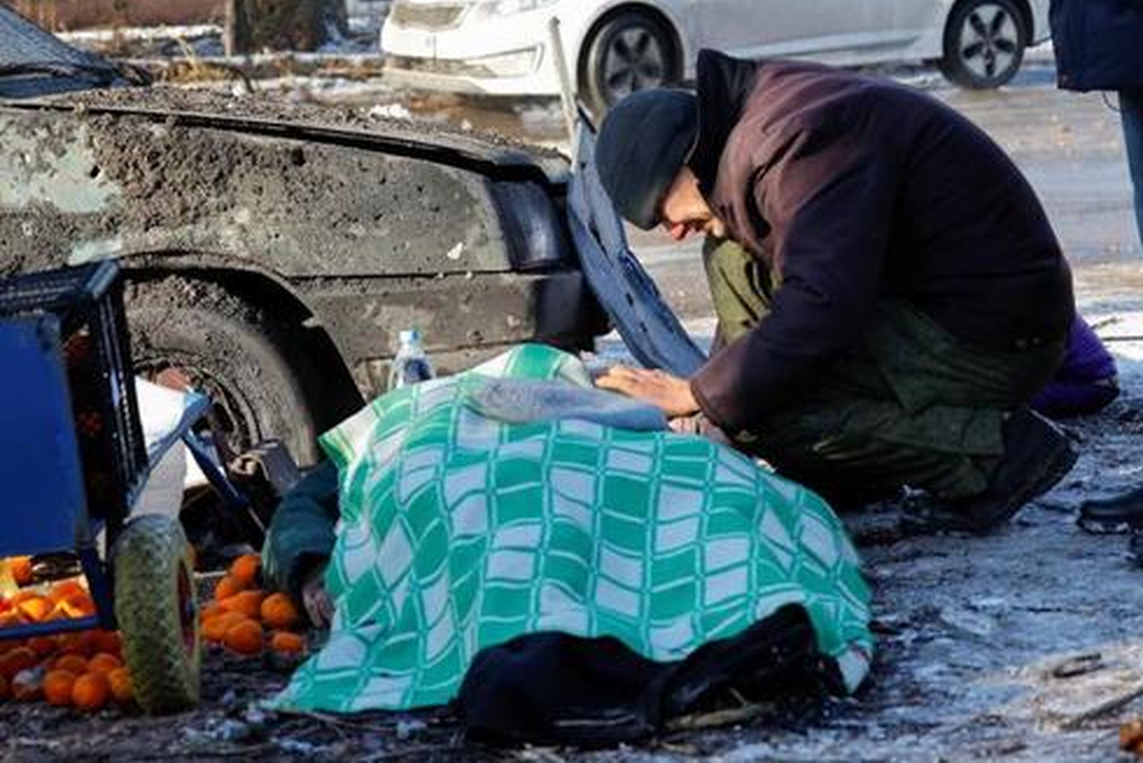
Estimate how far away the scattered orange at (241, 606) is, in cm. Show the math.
Endpoints: (219, 603), (259, 607)
True size ≈ 8.3 cm
Size in the image = √((259 - 219)² + (607 - 603)²) = 40 px
Focal length ≈ 4160 px
Depth = focal length · true size / size in the image = 4160 · 8.3 / 40 = 863.2 cm
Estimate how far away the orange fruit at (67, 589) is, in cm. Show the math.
Endpoints: (49, 592), (88, 586)
True size ≈ 8.1 cm
Size in the image = √((88 - 49)² + (592 - 586)²) = 39 px
Depth = focal length · true size / size in the image = 4160 · 8.1 / 39 = 864.0 cm
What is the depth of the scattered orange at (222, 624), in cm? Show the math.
Endpoints: (206, 640), (241, 612)
True size ≈ 9.0 cm
Size in the image = √((241 - 206)² + (640 - 612)²) = 45 px
Depth = focal length · true size / size in the image = 4160 · 9.0 / 45 = 832.0 cm
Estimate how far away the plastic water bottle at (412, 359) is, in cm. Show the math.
Endpoints: (411, 329), (411, 385)
True size ≈ 13.0 cm
Size in the image = 385 - 329 = 56 px
Depth = focal length · true size / size in the image = 4160 · 13.0 / 56 = 965.7 cm
